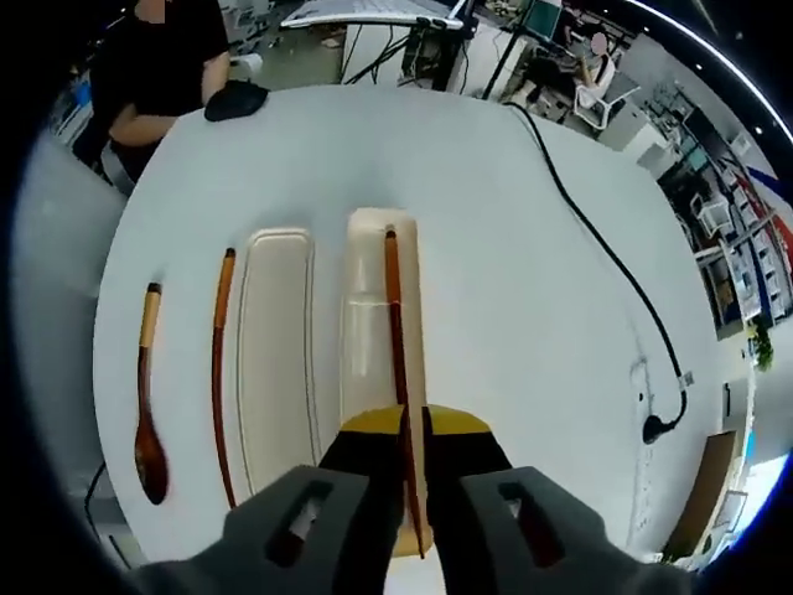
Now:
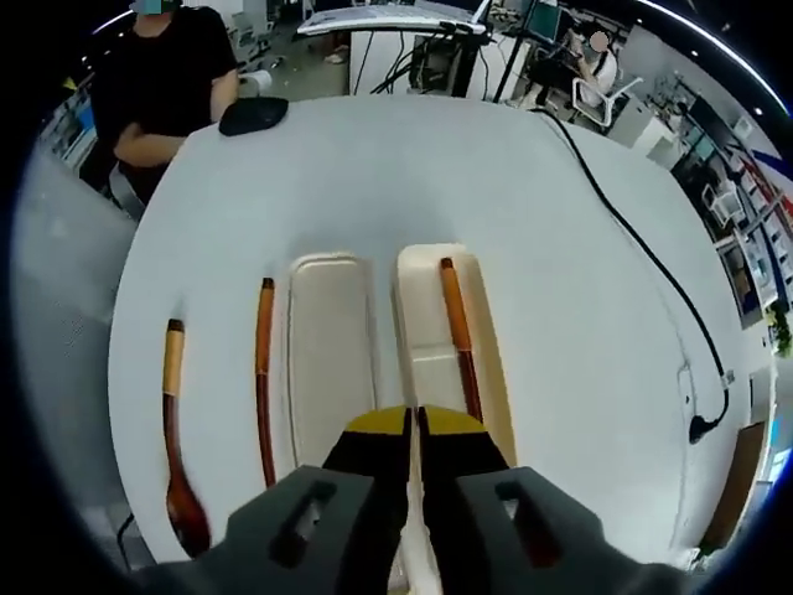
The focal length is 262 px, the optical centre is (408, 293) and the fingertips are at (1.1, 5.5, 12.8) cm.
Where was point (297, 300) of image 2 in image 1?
[252, 269]
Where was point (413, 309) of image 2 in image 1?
[355, 266]
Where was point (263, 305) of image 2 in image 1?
[224, 271]
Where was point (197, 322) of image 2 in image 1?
[171, 287]
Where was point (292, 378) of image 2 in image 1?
[242, 332]
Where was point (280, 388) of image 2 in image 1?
[232, 340]
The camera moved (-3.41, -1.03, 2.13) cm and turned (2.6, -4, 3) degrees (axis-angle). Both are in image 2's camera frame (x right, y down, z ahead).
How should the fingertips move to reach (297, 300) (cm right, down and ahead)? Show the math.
Match in image 1: (252, 269)
Lens distortion: too large to triangulate
Estimated depth: about 16.2 cm
Right of the camera: about -7.3 cm
Down from the camera: about 0.5 cm
From the fingertips = (right, down, depth) - fingertips = (-7.3, 0.5, 16.2) - (1.1, 5.5, 12.8) = (-8.4, -5.0, 3.4) cm
Is that point where the fingertips would close? no
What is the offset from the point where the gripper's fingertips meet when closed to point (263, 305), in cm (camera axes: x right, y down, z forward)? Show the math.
Match in image 1: (224, 271)
Lens distortion: too large to triangulate
Estimated depth: about 15.2 cm
Right of the camera: about -9.5 cm
Down from the camera: about 0.8 cm
From the fingertips = (right, down, depth) - fingertips = (-9.5, 0.8, 15.2) - (1.1, 5.5, 12.8) = (-10.6, -4.7, 2.4) cm
Is that point where the fingertips would close? no
